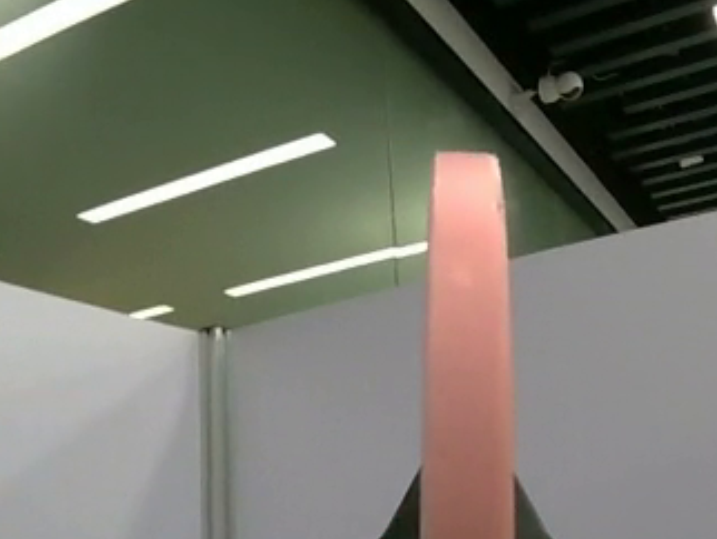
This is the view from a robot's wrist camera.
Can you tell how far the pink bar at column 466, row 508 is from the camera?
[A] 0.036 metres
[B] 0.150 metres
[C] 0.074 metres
[C]
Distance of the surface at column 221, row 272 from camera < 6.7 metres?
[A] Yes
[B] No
[A]
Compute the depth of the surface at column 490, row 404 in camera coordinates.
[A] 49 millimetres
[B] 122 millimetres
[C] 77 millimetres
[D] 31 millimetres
[C]
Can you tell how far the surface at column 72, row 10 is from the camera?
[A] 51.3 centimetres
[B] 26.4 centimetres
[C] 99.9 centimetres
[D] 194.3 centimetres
[D]
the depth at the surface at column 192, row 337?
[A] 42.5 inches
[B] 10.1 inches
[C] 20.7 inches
[A]
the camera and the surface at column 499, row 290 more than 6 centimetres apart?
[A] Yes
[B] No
[A]
